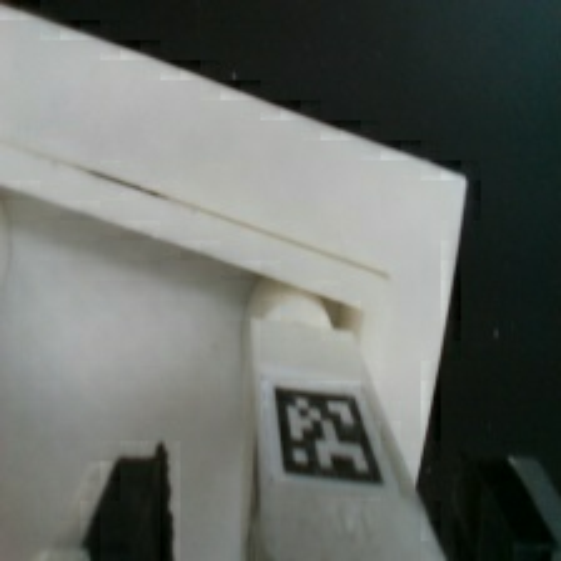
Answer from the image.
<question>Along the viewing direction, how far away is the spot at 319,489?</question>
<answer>~7.4 centimeters.</answer>
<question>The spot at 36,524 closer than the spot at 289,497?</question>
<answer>No.</answer>
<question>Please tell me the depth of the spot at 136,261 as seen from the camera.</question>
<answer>~14.4 centimeters.</answer>
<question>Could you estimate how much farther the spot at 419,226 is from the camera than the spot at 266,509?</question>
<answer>~6.1 centimeters.</answer>
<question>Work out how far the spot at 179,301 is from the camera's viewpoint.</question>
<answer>~14.7 centimeters.</answer>
